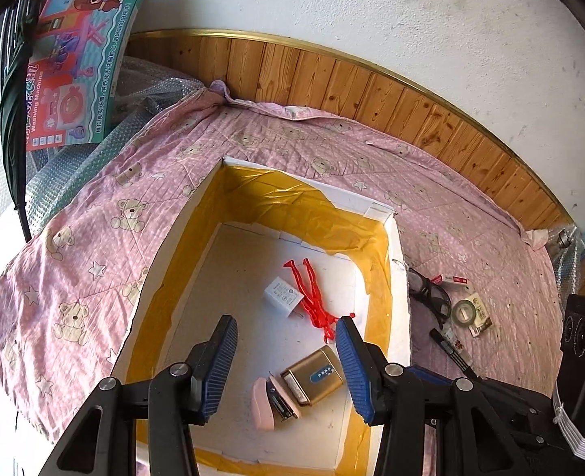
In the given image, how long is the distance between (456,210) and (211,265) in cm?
63.5

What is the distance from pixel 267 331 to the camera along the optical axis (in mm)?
283

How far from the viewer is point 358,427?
0.19 m

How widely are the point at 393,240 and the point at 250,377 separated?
22.3 centimetres

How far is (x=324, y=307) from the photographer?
1.052ft

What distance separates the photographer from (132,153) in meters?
0.42

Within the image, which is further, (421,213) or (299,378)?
(421,213)

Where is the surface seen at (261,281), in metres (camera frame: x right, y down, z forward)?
(-0.041, 0.057, 0.323)

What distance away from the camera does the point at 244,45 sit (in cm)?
49.9

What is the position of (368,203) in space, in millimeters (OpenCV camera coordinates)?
(92, -43, 293)

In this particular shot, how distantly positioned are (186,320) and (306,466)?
223 mm

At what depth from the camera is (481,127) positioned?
50.6cm

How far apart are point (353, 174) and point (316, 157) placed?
0.09 m

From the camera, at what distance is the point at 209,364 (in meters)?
0.07

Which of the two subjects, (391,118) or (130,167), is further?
(391,118)

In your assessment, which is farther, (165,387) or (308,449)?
(308,449)

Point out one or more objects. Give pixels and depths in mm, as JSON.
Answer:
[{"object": "box", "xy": [401, 266], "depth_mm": 232}]

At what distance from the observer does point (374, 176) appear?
0.55m
